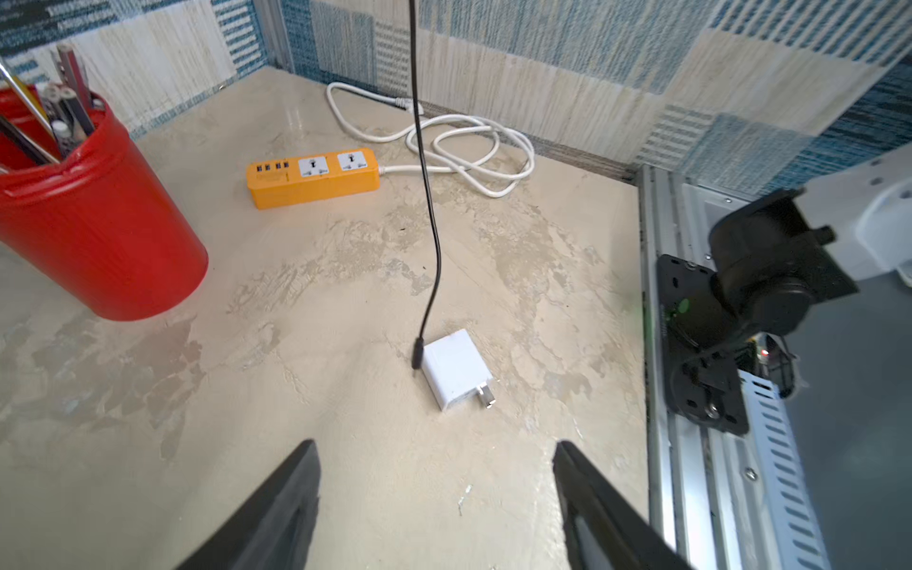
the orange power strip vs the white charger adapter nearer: the white charger adapter
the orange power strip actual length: 16 cm
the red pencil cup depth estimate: 23 cm
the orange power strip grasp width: 5 cm
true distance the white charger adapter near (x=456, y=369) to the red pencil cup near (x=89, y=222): 29 cm
